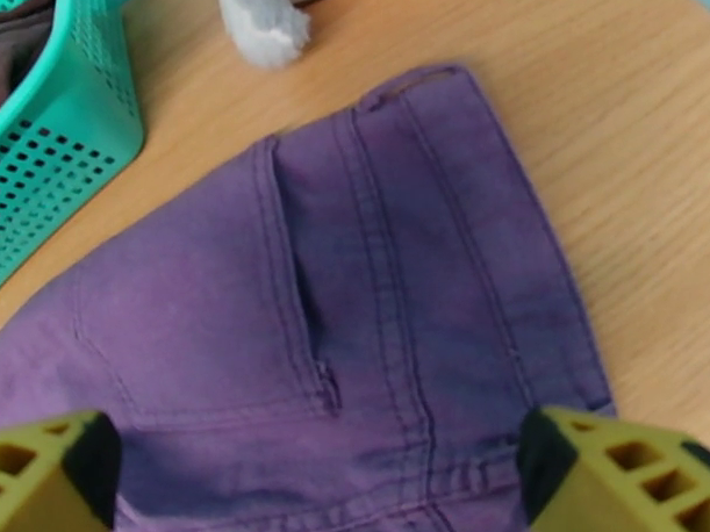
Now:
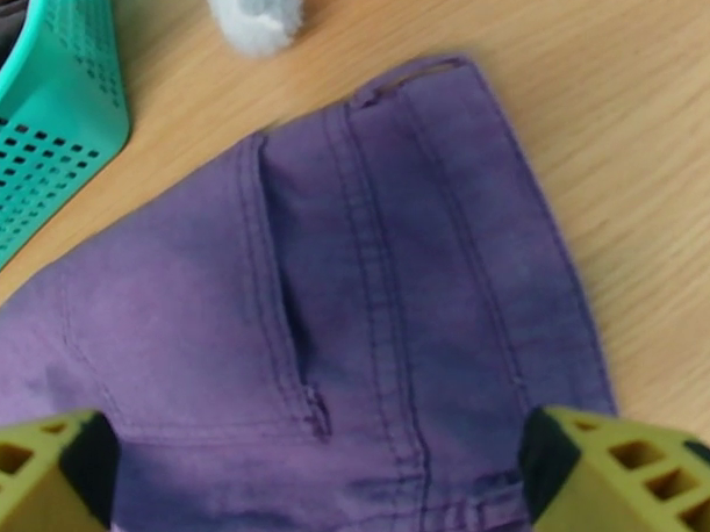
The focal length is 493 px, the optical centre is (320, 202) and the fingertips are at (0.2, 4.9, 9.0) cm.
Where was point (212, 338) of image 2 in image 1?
[228, 323]
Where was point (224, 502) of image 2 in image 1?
[237, 481]
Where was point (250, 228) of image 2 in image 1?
[266, 219]
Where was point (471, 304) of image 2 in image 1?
[468, 285]
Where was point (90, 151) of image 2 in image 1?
[106, 157]
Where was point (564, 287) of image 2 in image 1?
[553, 268]
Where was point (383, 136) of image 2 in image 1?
[387, 137]
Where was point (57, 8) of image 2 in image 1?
[77, 21]
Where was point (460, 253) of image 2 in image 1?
[458, 239]
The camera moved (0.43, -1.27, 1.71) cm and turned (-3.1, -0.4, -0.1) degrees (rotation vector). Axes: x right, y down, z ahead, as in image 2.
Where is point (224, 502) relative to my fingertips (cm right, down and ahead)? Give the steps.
Match in image 1: (237, 481)
Lens distortion: too large to triangulate
Estimated depth ≈ 15.3 cm
Right of the camera ≈ -3.5 cm
Down from the camera ≈ 11.1 cm
Offset = (right, down, depth) − fingertips = (-3.5, 11.1, 15.3) − (0.2, 4.9, 9.0) = (-3.7, 6.2, 6.3) cm
Between the fingers? no
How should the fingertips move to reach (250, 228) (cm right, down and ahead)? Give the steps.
Match in image 1: (266, 219)
Lens distortion: small
With the camera's turn undone = (266, 219) rotated by (3.1, 0.4, 0.1) degrees = (269, 192)
Parallax in y = 192 − 228 = -36 px
Pixels from centre = 192 − 202 = -10 px
Depth = (focal length × move down − pixels from centre × move ahead) ÷ parallax = (493 × (-1.27) − (-10) × 1.71) ÷ (-36) = (-626.11 − (-17.1)) ÷ (-36) = -609.01 ÷ (-36) = 16.9 cm
Right of the camera = (x − centre x) × depth ÷ focal length = (250 − 320) × 16.9 ÷ 493 = -2.4 cm
Down from the camera = (y − centre y) × depth ÷ focal length = (228 − 202) × 16.9 ÷ 493 = 0.9 cm
Offset = (right, down, depth) − fingertips = (-2.4, 0.9, 16.9) − (0.2, 4.9, 9.0) = (-2.6, -4.0, 7.9) cm
Between the fingers? no
